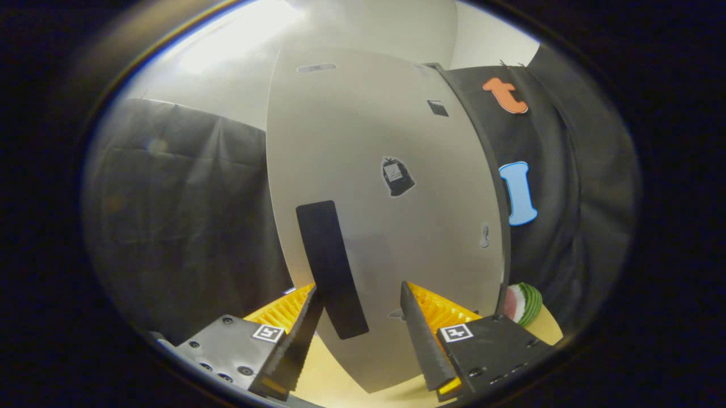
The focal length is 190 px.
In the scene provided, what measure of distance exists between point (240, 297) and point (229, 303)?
0.223 feet

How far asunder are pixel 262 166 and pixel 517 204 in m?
1.358

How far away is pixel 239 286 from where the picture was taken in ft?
2.030

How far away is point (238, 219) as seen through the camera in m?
0.716

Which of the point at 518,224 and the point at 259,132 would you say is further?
the point at 259,132

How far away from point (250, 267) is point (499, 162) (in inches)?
51.90

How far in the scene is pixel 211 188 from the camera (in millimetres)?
589

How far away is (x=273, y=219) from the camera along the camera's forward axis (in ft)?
3.007

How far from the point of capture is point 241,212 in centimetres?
73.9

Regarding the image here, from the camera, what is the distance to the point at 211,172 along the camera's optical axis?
58.6 cm

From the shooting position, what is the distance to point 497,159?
703 millimetres

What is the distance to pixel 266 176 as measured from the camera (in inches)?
36.19

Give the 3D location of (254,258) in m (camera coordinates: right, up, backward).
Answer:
(-0.549, -0.259, -0.754)

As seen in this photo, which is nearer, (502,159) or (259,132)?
(502,159)

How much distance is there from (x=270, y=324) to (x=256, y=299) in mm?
873

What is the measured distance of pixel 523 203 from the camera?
66.9cm

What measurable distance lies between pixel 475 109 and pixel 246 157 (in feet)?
4.005

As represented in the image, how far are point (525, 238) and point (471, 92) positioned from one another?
0.913 m

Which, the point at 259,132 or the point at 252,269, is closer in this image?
the point at 252,269

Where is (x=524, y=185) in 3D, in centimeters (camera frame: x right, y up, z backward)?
(74.7, 14.2, -64.6)

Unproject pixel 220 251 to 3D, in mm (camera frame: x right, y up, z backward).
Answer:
(-632, -198, -589)
